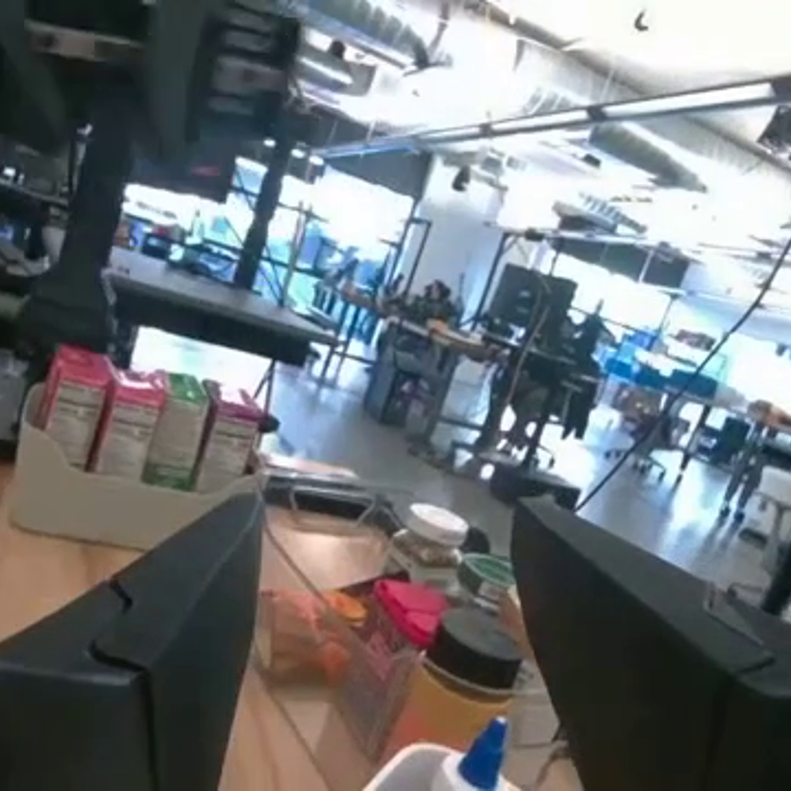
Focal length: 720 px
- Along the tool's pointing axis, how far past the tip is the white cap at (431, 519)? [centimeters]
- 35.6 cm
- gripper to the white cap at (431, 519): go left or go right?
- Right
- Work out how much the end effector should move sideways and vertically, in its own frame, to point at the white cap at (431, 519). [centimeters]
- Right by 5.8 cm and down by 20.6 cm
